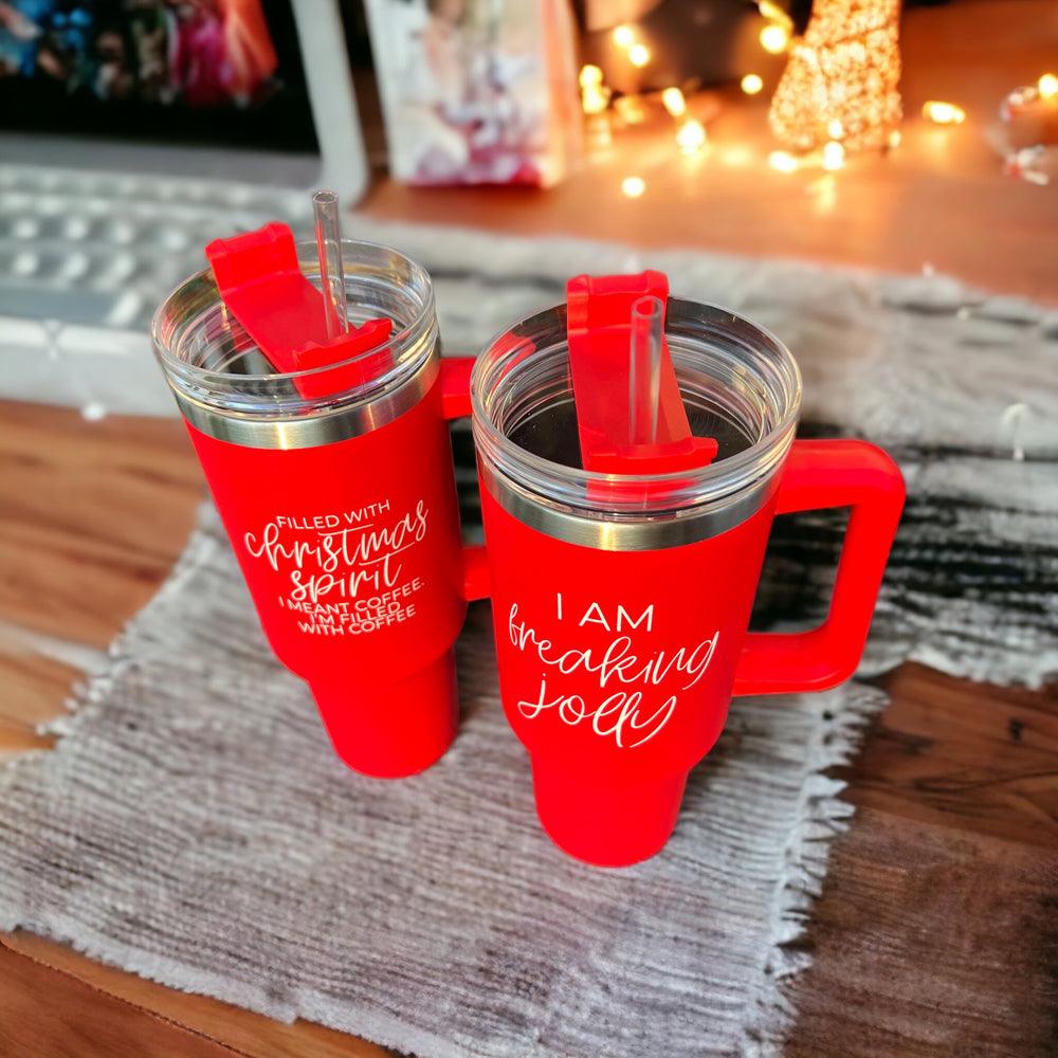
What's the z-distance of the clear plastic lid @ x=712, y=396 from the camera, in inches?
The camera is separated from the clear plastic lid @ x=712, y=396 by 21.3 inches.
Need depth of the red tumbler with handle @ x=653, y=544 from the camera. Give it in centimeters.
The red tumbler with handle @ x=653, y=544 sits 48.0 centimeters from the camera.
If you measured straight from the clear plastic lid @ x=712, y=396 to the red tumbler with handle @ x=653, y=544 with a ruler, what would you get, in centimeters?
The Euclidean distance from the clear plastic lid @ x=712, y=396 to the red tumbler with handle @ x=653, y=544 measures 8.6 centimeters.
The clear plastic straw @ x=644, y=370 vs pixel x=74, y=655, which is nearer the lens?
Checking the clear plastic straw @ x=644, y=370 against pixel x=74, y=655, the one with less depth is the clear plastic straw @ x=644, y=370.
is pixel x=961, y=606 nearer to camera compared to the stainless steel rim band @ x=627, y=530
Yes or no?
No
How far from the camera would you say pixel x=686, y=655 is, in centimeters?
The camera sees pixel x=686, y=655 at a depth of 51.2 centimeters.
